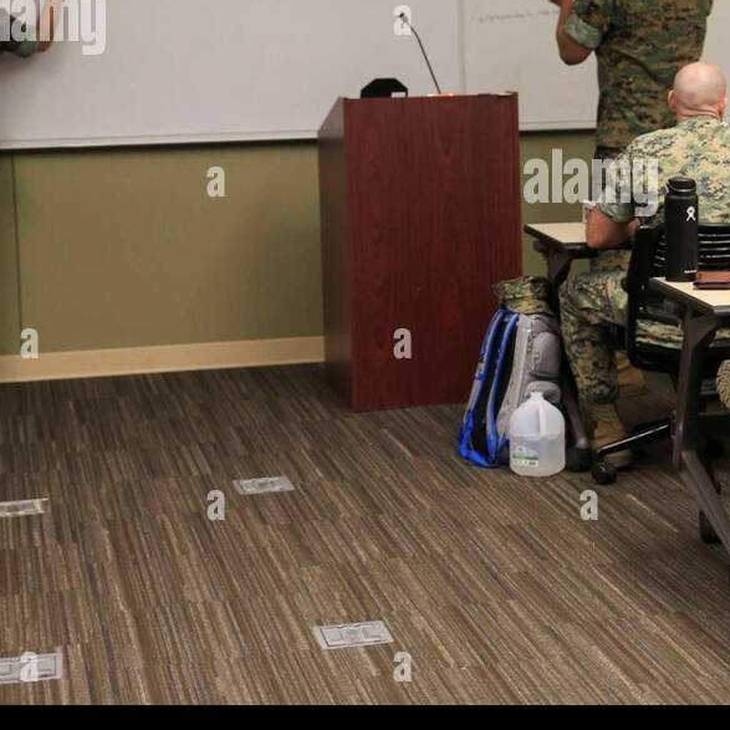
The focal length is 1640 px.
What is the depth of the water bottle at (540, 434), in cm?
504.3
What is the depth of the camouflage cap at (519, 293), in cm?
526.2
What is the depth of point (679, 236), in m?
4.207
